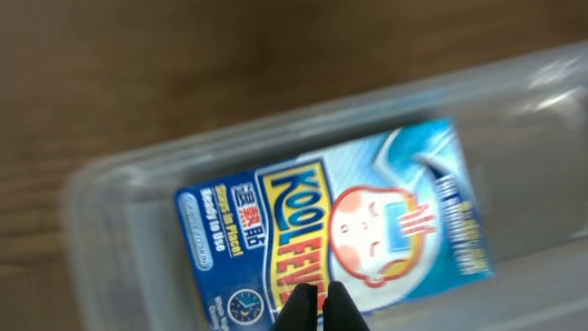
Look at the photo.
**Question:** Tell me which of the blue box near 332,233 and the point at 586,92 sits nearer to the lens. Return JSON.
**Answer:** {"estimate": "blue box near 332,233"}

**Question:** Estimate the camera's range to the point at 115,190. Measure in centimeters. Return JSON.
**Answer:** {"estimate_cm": 24.4}

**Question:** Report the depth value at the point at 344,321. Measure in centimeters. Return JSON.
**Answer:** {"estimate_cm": 6.9}

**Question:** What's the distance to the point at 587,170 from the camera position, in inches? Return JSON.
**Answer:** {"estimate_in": 9.7}

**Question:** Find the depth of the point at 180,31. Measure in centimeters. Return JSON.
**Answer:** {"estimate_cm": 24.8}

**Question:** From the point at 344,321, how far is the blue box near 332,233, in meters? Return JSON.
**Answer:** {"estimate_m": 0.144}

